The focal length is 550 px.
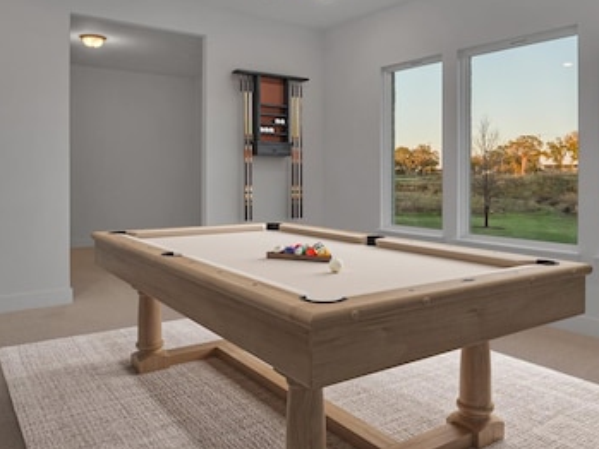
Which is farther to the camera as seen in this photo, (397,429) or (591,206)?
(591,206)

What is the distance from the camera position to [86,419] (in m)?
2.63

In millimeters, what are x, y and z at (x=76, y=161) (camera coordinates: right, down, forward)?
(-3328, -963, 8338)

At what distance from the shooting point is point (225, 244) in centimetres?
308

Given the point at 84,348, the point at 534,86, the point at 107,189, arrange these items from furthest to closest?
the point at 107,189 → the point at 534,86 → the point at 84,348

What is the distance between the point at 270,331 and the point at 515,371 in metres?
2.10

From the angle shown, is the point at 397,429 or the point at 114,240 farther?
the point at 114,240

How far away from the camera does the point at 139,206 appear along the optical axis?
896 cm

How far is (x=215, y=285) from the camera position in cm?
187

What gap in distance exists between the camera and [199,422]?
2.57m

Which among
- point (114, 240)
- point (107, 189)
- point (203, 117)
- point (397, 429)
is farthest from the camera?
point (107, 189)

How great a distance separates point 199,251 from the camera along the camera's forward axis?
2802mm

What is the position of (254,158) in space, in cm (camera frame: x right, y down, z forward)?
(-47, -72, 589)

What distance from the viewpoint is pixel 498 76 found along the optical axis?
15.1 feet

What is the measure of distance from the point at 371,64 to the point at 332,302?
4.55 m

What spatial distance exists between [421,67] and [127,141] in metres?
5.23

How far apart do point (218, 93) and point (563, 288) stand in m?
4.31

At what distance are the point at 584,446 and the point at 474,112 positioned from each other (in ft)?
10.5

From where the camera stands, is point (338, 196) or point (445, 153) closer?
point (445, 153)

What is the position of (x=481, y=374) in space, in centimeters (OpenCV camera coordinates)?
(77, 62, 231)

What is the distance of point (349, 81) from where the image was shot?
19.5ft

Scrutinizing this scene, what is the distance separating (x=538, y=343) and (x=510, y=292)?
218cm

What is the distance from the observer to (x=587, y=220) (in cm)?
388
